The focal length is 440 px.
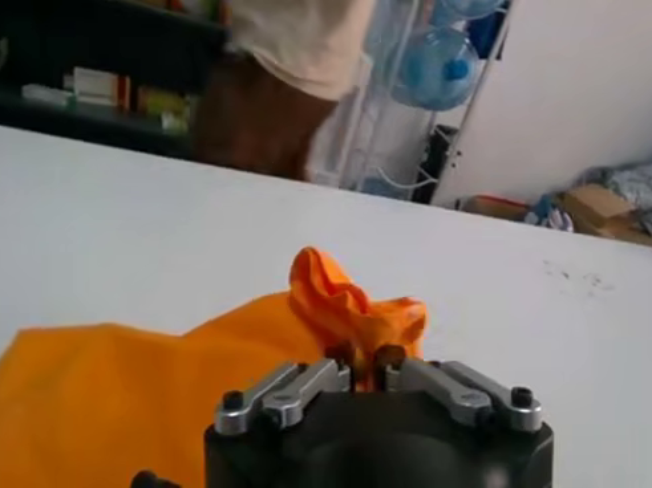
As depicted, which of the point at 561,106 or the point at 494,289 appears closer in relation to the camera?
the point at 494,289

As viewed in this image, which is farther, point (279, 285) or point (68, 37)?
point (68, 37)

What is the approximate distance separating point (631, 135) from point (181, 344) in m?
2.540

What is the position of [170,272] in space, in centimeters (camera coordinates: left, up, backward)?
(13.6, -2.5, -38.7)

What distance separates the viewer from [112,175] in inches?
19.79

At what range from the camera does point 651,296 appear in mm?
617

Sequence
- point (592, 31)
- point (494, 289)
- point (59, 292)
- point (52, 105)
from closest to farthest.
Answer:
point (59, 292), point (494, 289), point (52, 105), point (592, 31)

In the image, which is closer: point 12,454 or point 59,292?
point 12,454

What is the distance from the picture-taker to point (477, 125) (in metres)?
1.993

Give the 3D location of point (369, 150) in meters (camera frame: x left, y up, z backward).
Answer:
(-0.166, 0.351, -1.653)

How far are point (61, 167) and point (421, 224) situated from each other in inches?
17.55

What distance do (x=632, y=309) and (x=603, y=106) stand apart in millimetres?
1886

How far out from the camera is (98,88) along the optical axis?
5.115ft

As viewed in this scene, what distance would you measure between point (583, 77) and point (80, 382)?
229.3cm

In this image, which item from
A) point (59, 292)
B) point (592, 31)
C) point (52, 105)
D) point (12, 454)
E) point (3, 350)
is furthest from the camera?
point (592, 31)

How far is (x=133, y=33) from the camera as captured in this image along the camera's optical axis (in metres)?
1.564

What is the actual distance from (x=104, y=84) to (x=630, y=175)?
2383mm

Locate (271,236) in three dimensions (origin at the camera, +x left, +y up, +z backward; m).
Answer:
(0.059, 0.008, -0.481)

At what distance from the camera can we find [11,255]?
35.5 cm

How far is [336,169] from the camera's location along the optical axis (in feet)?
5.307

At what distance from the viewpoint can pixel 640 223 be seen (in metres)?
2.135

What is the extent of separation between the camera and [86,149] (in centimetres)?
54.2

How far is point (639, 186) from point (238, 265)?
236.2cm
